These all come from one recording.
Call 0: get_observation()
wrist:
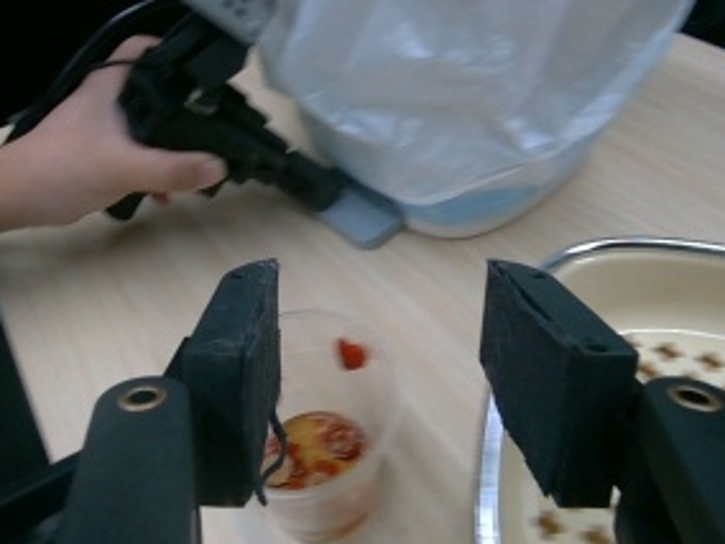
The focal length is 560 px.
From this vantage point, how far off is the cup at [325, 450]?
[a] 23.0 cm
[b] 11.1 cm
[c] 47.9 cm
[a]
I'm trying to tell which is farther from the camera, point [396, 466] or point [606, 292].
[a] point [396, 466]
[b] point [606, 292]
[a]
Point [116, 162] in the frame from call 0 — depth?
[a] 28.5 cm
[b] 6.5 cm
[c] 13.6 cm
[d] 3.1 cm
[a]
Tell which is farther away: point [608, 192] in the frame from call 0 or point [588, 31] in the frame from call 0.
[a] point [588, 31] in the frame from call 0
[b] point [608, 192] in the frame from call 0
[b]
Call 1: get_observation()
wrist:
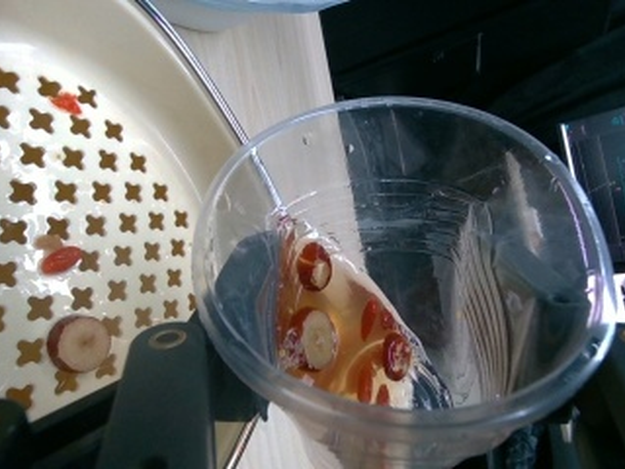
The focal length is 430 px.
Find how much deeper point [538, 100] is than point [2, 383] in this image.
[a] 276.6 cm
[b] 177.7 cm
[b]
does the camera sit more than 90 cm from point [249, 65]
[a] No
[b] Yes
[a]
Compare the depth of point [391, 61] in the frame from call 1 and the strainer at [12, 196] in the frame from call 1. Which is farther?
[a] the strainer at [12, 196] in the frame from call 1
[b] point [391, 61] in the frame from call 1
[b]
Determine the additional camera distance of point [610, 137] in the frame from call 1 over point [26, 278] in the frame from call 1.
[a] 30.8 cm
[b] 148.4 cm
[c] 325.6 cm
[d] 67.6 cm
[b]
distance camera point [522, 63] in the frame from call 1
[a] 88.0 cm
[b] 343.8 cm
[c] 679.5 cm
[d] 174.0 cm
[d]
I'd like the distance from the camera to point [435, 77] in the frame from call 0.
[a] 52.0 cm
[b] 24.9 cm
[b]
